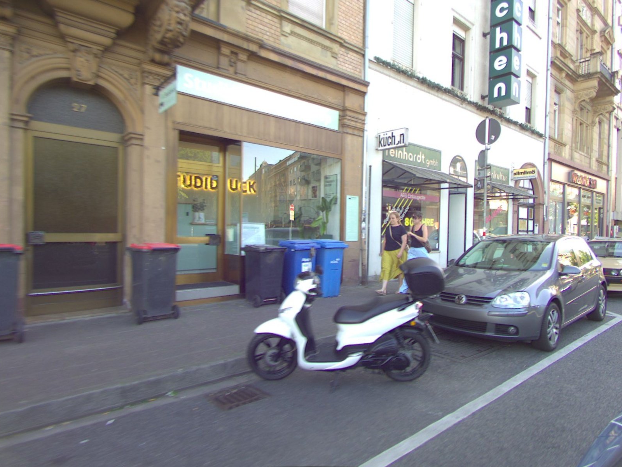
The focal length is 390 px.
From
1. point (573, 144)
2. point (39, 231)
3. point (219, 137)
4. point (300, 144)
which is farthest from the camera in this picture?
point (573, 144)

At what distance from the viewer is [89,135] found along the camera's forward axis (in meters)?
5.71

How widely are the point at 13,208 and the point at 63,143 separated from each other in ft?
3.71

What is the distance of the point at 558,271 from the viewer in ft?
17.3

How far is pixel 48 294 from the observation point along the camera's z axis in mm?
5471

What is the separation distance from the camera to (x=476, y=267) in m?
5.74

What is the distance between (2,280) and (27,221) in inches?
50.4

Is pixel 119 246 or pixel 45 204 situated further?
pixel 119 246

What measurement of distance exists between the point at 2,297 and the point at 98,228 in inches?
66.8

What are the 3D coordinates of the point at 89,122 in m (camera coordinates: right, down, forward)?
(-3.28, -1.59, 5.73)

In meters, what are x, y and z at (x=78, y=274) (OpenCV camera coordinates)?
(-3.39, 0.57, 5.68)

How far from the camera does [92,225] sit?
573cm

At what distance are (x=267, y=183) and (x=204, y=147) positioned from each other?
213cm

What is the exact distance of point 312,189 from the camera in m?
8.84

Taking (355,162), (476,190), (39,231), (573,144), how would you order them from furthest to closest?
(573,144)
(476,190)
(355,162)
(39,231)

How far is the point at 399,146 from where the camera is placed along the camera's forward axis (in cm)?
993

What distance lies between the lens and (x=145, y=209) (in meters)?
5.87

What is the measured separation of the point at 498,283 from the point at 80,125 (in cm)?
621

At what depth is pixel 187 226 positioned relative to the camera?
27.2 feet

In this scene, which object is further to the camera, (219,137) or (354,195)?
(354,195)

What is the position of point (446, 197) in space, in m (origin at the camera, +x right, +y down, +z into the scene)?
(4.05, -1.02, 11.45)

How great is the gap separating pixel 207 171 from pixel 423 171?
17.0 feet

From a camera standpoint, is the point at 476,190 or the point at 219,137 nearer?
the point at 219,137
